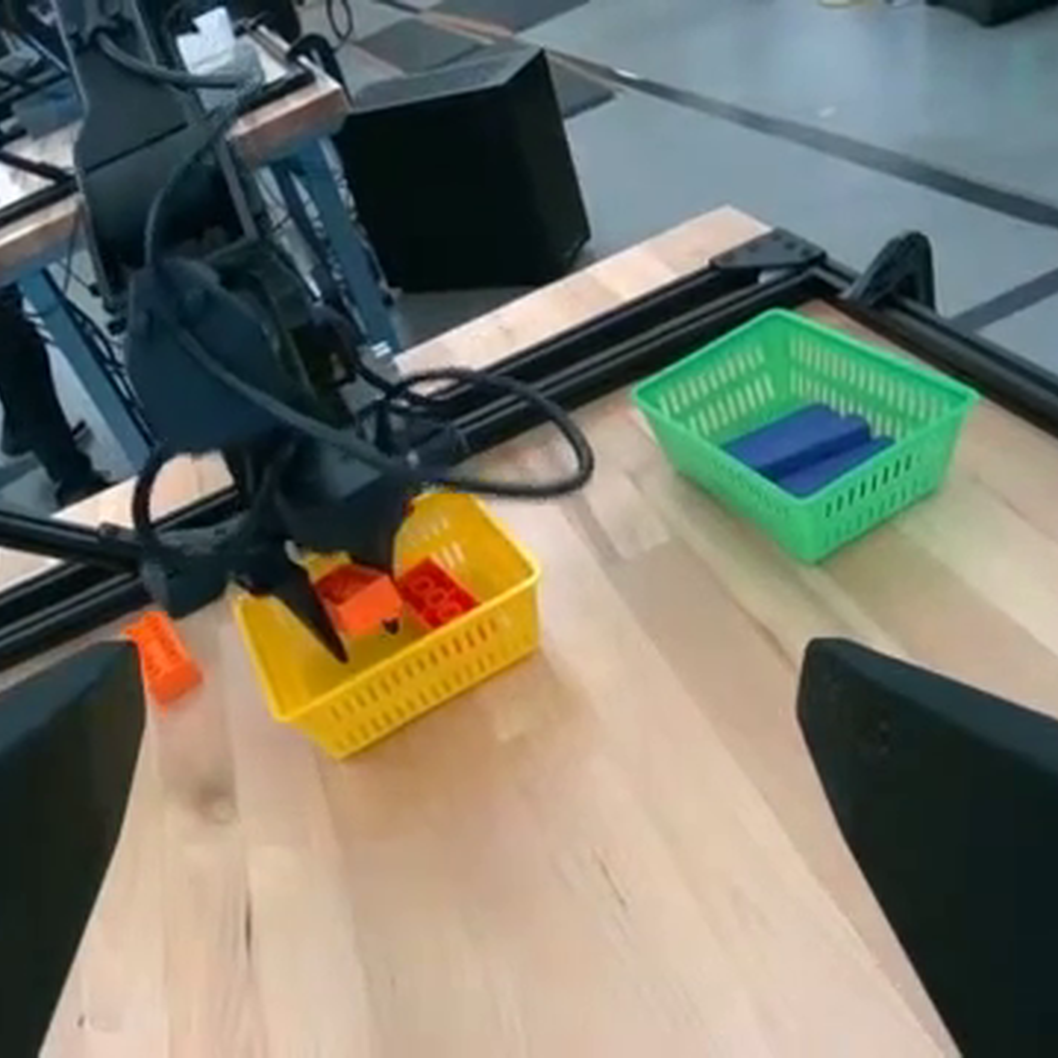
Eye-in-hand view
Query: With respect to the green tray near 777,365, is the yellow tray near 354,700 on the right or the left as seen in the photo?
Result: Left.
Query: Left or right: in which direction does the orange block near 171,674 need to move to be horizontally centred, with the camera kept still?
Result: Right.
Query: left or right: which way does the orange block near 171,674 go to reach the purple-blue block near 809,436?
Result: Right.
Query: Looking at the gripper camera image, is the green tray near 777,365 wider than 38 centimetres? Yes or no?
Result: No.
